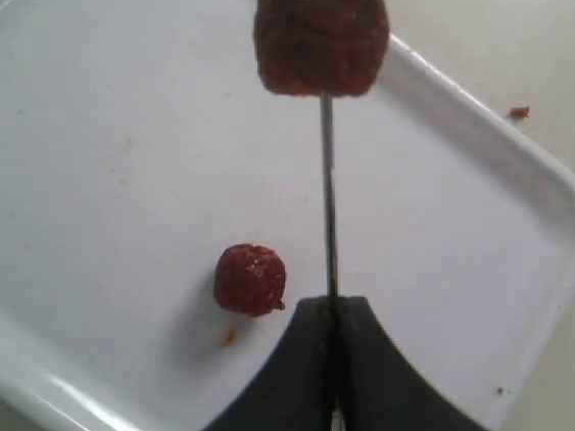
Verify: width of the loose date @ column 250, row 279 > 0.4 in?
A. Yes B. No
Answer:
A. Yes
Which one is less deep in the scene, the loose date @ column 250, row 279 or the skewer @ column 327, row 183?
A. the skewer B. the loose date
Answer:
B. the loose date
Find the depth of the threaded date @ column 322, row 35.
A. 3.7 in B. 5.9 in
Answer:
A. 3.7 in
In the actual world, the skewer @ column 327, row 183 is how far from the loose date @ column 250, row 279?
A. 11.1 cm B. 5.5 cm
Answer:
B. 5.5 cm
